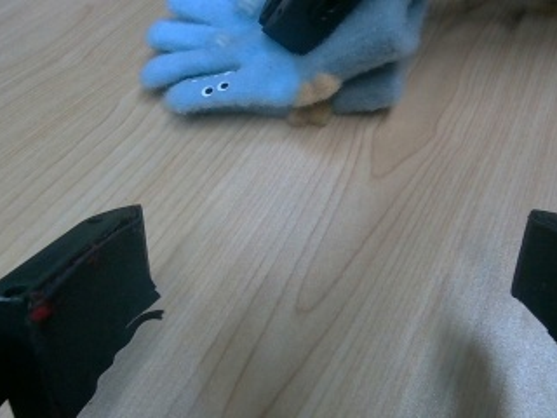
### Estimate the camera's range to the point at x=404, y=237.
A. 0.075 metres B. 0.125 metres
B. 0.125 metres

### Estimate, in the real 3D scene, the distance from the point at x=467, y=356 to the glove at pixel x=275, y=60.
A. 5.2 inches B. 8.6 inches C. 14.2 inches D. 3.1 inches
A. 5.2 inches

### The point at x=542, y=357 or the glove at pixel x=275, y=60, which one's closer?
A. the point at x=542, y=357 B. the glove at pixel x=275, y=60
A. the point at x=542, y=357

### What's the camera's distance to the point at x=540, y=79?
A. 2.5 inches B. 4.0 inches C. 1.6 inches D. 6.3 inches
D. 6.3 inches

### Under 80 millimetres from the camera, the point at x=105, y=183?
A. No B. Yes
A. No

